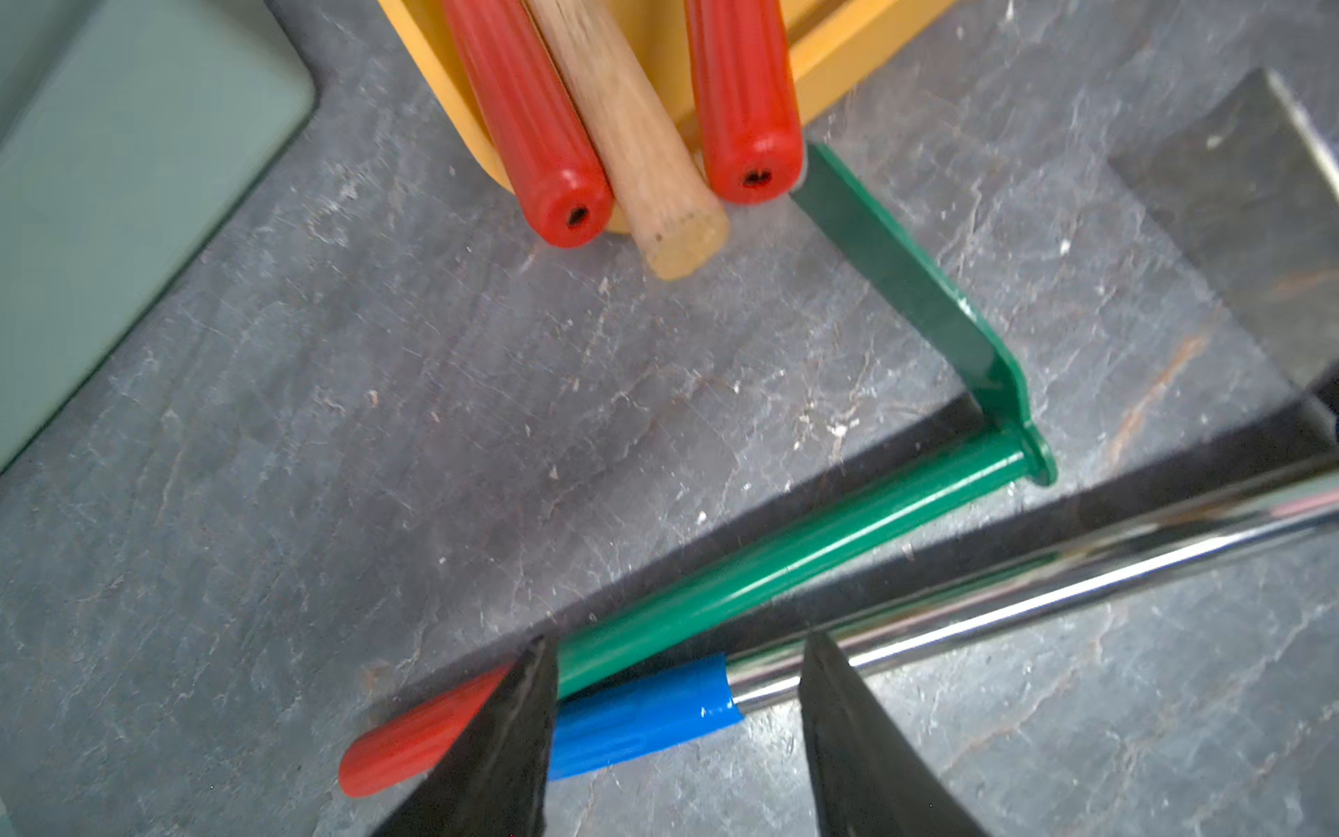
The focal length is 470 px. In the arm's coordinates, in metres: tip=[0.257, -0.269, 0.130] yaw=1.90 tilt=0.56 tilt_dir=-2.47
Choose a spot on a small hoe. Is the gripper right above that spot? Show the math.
Small hoe: at (796, 559)
Going straight down, the gripper lands at: (728, 540)
Error right in the image: about 0.029 m
Error up in the image: about -0.001 m
Image right, in the arm's axes = (cos(yaw), sin(yaw)) = (cos(1.90), sin(1.90)) = (-0.323, 0.946)
Image up, in the arm's axes = (-sin(yaw), cos(yaw)) = (-0.946, -0.323)
Move = error right * image right + error up * image up = 0.029 * (-0.323, 0.946) + (-0.001) * (-0.946, -0.323) = (-0.008, 0.028) m
Goal = tip + move = (0.257, -0.269) + (-0.008, 0.028) = (0.249, -0.241) m
Length of the move = sqrt((-0.008)^2 + 0.028^2) = 0.029 m
Lined up (within 0.02 m)? 0.029 >= 0.02, so no
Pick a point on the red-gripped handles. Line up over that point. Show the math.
Red-gripped handles: at (521, 109)
Going straight down, the gripper lands at: (728, 540)
Error right in the image: about -0.047 m
Error up in the image: about 0.130 m
Image right, in the arm's axes = (cos(yaw), sin(yaw)) = (cos(1.90), sin(1.90)) = (-0.323, 0.946)
Image up, in the arm's axes = (-sin(yaw), cos(yaw)) = (-0.946, -0.323)
Move = error right * image right + error up * image up = -0.047 * (-0.323, 0.946) + 0.130 * (-0.946, -0.323) = (-0.108, -0.086) m
Goal = tip + move = (0.257, -0.269) + (-0.108, -0.086) = (0.149, -0.355) m
Length of the move = sqrt((-0.108)^2 + (-0.086)^2) = 0.138 m
Already lined up (within 0.02 m)? 0.138 >= 0.02, so no
